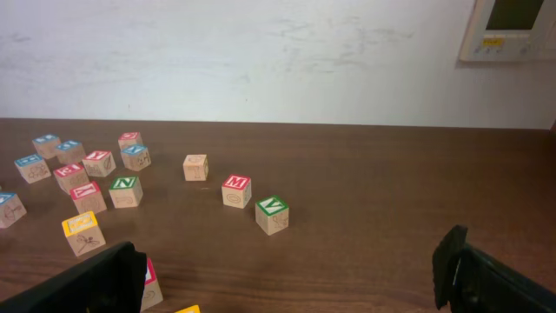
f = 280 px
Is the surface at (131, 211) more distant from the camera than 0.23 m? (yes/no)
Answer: yes
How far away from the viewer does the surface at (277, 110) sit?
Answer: 61.5 cm
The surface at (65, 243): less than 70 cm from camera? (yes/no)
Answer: yes
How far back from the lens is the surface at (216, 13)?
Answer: 52.3 cm
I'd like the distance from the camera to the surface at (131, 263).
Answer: 8.6 cm
